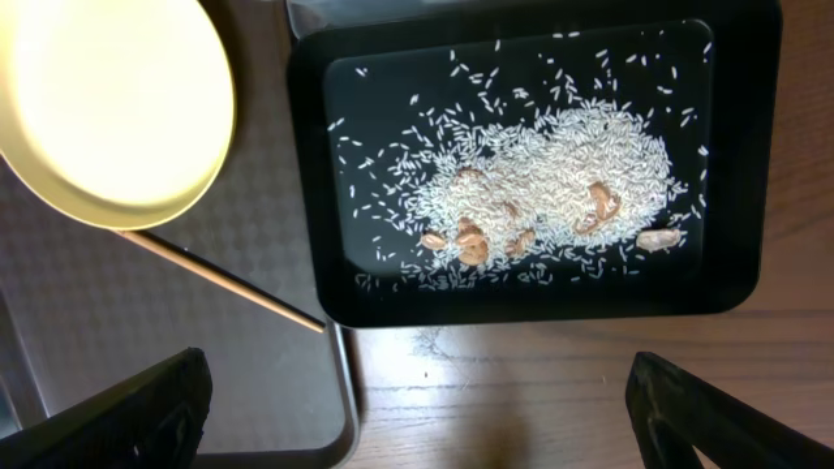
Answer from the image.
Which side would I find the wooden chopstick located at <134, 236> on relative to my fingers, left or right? left
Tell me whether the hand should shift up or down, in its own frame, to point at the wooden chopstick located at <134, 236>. down
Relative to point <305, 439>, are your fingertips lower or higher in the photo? higher
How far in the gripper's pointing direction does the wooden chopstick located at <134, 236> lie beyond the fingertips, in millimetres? approximately 219mm
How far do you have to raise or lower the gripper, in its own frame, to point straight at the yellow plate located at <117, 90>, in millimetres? 39mm up
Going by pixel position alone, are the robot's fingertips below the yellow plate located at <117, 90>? yes
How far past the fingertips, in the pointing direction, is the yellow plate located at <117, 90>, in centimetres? approximately 24.0cm
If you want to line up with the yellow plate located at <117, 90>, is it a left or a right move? left
